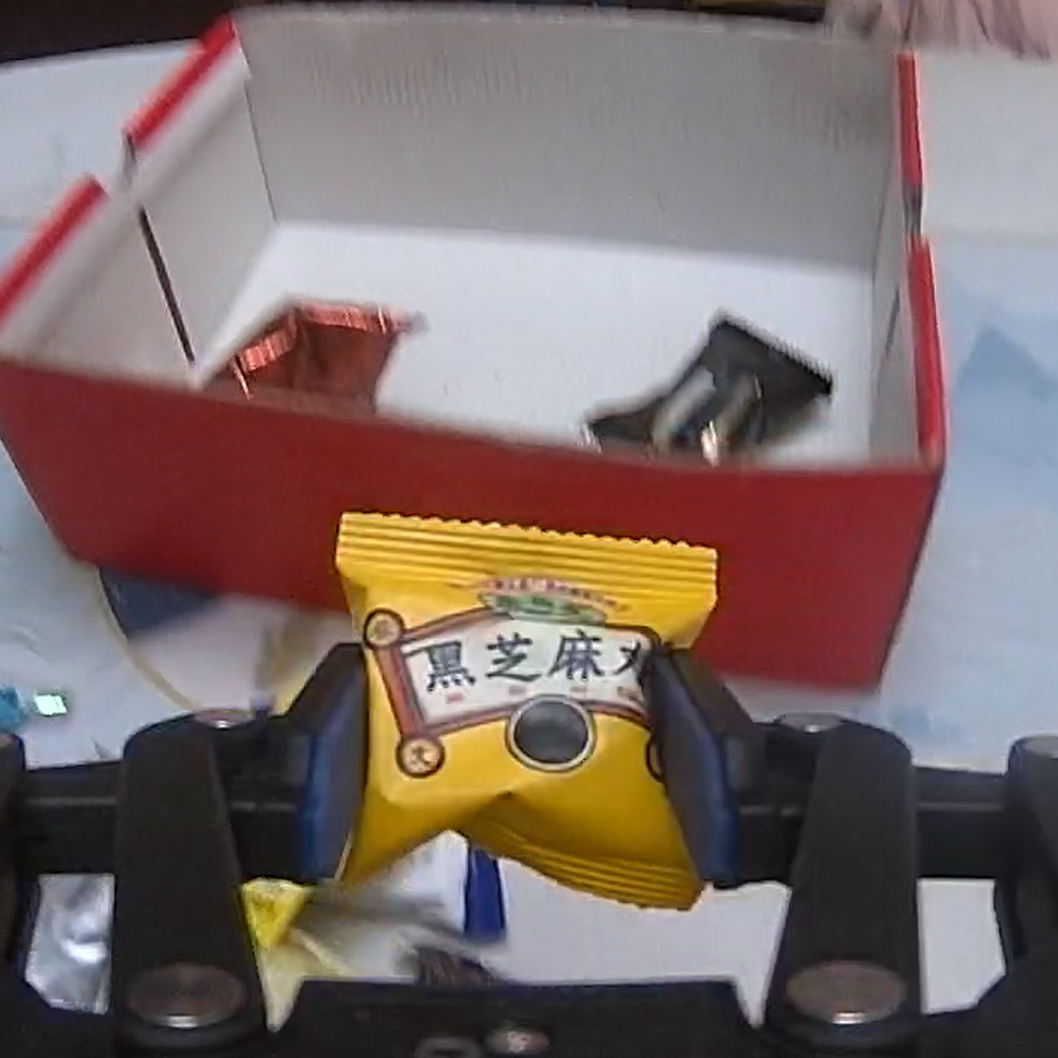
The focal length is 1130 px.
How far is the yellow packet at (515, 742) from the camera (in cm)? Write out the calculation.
Physical size ≈ 4.4 cm
Edges: (508, 858), (530, 529)
Apparent size = sqrt((530 - 508)^2 + (858 - 529)^2) = 330 px
Depth = focal length * physical size / apparent size = 1130 * 4.4 / 330 = 15.1 cm
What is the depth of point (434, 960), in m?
0.273
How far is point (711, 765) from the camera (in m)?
0.103
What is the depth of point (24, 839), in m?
0.083
